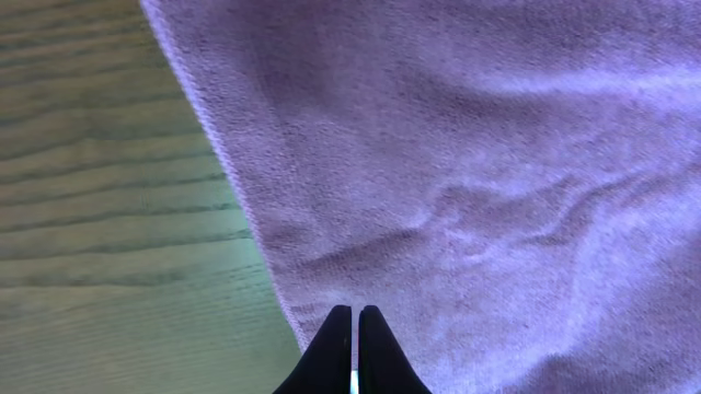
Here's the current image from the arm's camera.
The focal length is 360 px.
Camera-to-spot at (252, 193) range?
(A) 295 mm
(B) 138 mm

B

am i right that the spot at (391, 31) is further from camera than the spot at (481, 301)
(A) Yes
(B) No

B

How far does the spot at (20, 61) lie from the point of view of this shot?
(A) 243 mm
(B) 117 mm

B

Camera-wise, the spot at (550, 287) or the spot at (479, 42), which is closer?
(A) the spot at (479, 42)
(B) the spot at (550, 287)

A

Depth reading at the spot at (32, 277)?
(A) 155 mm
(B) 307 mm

A

